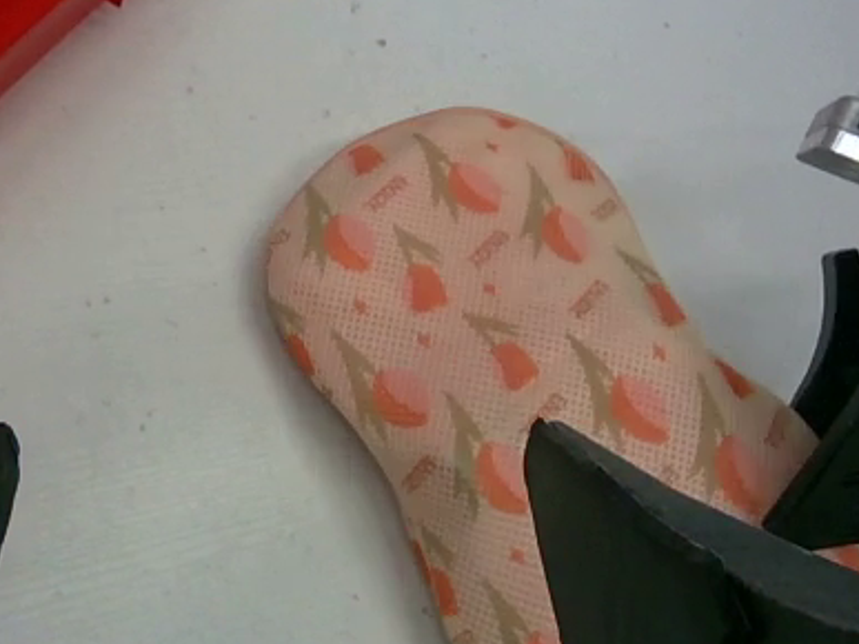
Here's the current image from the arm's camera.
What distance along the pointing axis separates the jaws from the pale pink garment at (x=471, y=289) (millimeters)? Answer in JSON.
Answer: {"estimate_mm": 162}
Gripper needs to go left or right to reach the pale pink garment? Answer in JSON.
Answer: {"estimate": "right"}
